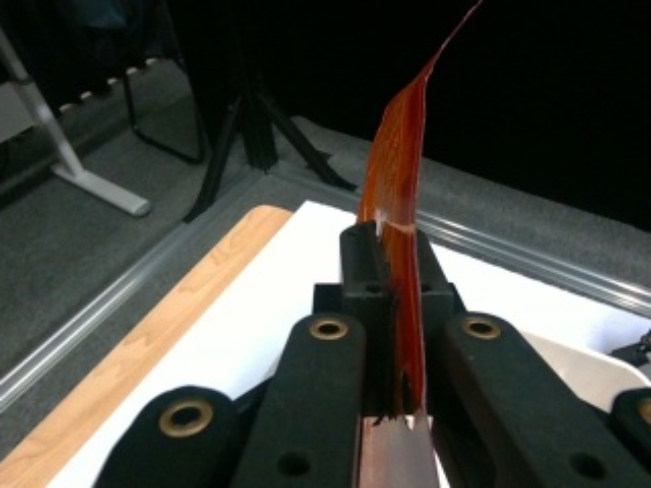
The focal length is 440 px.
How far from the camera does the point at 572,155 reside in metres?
1.201

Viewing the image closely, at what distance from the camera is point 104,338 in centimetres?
120.0

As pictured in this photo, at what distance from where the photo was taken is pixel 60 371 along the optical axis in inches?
45.00

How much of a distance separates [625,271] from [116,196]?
5.344ft

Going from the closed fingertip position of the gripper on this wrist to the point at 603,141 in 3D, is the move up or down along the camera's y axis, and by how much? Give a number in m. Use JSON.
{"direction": "up", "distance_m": 0.277}

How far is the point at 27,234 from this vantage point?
59.42 inches

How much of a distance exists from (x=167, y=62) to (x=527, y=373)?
267.3 cm

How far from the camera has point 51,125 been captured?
4.977 feet

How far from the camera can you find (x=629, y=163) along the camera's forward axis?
3.720ft

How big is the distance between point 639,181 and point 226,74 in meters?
1.247

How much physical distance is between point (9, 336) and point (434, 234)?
4.073 ft

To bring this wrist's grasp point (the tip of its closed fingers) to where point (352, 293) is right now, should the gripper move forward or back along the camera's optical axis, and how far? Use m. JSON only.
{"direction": "back", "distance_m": 0.028}

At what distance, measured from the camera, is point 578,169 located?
4.003 feet

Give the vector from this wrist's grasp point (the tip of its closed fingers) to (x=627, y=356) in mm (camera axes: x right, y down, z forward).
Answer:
(237, 86, 242)

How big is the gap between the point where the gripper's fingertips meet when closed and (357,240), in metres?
0.010

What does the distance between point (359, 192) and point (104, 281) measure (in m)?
0.855

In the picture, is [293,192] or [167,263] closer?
[167,263]

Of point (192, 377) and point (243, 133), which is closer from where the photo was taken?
point (192, 377)

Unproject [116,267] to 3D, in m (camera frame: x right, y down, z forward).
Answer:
(-0.642, 0.072, 1.376)

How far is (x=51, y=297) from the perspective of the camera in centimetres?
131.0

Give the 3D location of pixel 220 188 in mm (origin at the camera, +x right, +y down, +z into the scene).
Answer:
(-381, -205, 1626)

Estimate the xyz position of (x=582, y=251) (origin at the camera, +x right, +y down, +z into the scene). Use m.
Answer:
(0.757, 0.021, 1.271)

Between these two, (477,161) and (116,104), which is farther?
(116,104)

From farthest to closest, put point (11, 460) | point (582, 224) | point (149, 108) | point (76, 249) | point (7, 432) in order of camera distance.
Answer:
point (149, 108), point (76, 249), point (582, 224), point (7, 432), point (11, 460)

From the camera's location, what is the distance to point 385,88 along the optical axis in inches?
55.16

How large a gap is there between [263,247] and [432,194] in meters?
1.052

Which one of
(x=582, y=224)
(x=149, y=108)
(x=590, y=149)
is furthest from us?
(x=149, y=108)
